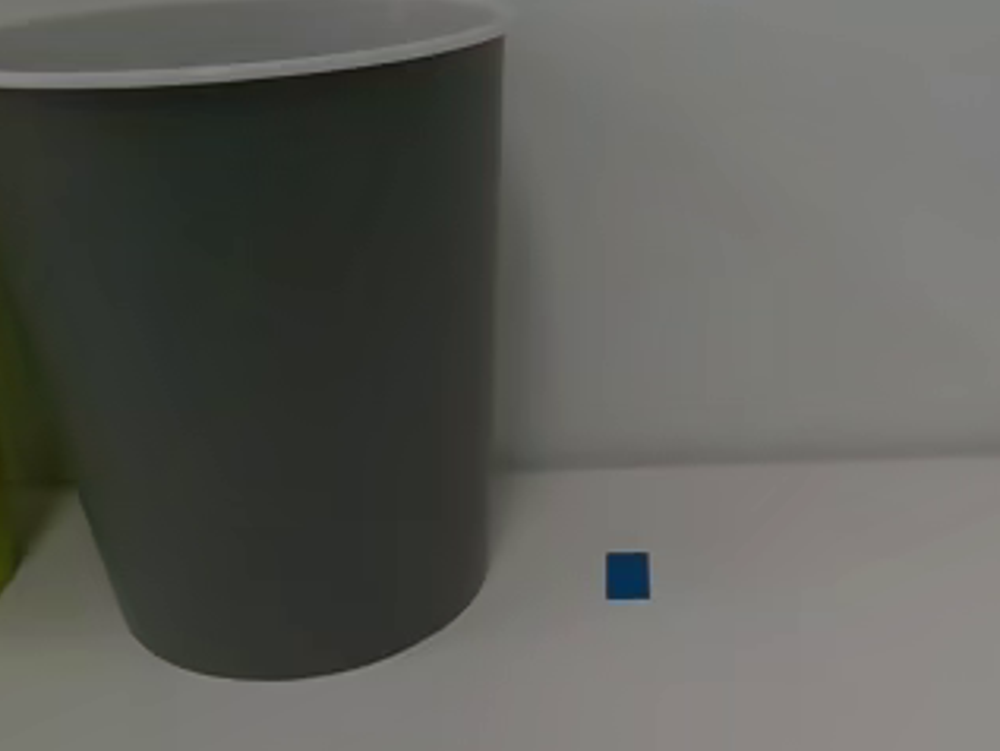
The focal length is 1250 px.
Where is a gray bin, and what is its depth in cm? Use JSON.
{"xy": [260, 307], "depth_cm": 39.3}
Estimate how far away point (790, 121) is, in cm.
55.2
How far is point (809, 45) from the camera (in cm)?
53.7
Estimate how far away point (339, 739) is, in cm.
44.3
